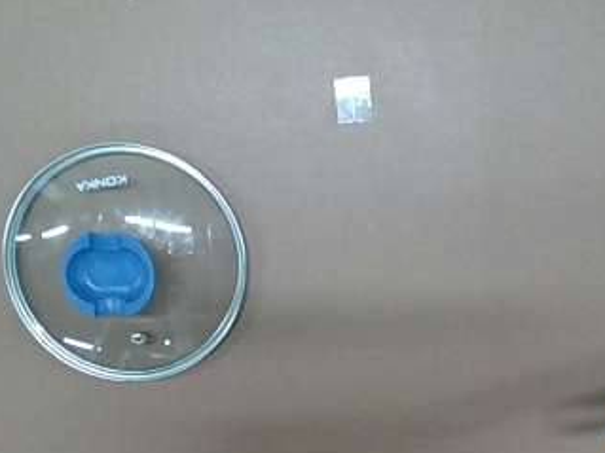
4 cm of clearance, enough for the blue knob? Answer yes or no.
no
distance from the blue knob at column 124, row 264 to the small white tag at column 353, row 101? Report lengths in cm. Leave out the unit.
19.0
